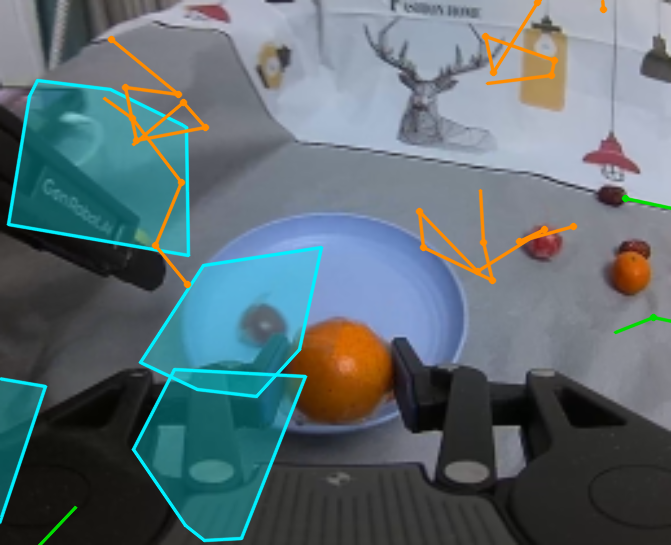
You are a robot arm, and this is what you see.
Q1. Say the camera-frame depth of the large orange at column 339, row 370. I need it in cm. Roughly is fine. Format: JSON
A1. {"estimate_cm": 12}

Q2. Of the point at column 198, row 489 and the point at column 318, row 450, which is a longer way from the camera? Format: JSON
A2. {"estimate": "point at column 318, row 450"}

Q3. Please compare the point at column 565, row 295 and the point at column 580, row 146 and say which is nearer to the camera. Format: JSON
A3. {"estimate": "point at column 565, row 295"}

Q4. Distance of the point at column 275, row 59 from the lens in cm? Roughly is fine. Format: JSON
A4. {"estimate_cm": 49}

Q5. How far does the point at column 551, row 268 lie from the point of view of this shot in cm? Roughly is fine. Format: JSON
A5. {"estimate_cm": 35}

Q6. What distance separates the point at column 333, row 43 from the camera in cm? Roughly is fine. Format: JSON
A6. {"estimate_cm": 55}

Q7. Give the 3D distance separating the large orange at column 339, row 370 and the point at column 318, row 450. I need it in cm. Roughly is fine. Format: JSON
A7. {"estimate_cm": 15}

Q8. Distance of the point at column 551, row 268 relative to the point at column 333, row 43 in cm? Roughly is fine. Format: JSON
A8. {"estimate_cm": 42}

